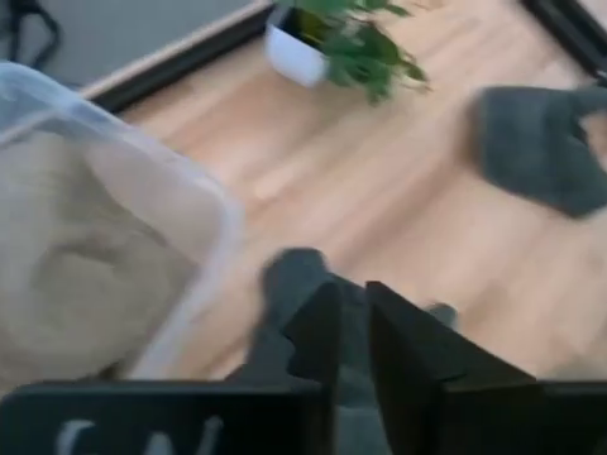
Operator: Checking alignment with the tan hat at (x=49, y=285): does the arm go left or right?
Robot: left
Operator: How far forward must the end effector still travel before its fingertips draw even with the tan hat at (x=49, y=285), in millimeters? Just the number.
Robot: 104
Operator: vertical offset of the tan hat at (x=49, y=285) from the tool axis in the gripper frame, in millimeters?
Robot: down by 49
